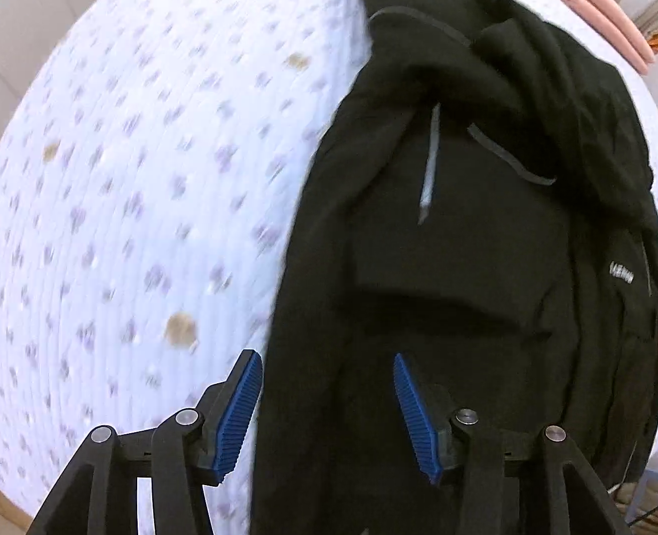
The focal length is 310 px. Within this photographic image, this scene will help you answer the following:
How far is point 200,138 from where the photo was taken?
19.2 cm

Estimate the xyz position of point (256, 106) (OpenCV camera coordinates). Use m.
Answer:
(-0.054, -0.121, 0.204)

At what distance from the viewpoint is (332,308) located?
16.0 cm

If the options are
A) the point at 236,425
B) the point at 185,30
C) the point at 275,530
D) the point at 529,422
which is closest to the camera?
the point at 236,425

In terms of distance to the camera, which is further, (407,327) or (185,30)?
(185,30)

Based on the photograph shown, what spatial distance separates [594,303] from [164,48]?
0.456 metres

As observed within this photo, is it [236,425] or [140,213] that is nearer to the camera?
[236,425]

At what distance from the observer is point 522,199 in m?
0.197

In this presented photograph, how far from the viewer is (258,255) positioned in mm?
184

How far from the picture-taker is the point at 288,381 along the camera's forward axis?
153 mm

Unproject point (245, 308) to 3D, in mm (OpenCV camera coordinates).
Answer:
(-50, 24, 178)

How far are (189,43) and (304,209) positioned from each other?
216 mm

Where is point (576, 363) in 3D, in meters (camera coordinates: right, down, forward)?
(0.205, 0.078, 0.183)

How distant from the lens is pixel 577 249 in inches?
8.12

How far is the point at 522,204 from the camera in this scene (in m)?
0.196

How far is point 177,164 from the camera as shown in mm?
186

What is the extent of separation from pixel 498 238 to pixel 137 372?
24.8 centimetres

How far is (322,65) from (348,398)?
256 mm

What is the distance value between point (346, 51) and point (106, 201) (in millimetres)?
241

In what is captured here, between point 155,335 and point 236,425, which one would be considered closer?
point 236,425

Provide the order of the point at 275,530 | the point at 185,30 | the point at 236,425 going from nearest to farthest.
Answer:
the point at 236,425 < the point at 275,530 < the point at 185,30

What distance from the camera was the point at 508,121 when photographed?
196 mm

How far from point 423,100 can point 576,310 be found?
0.689 ft
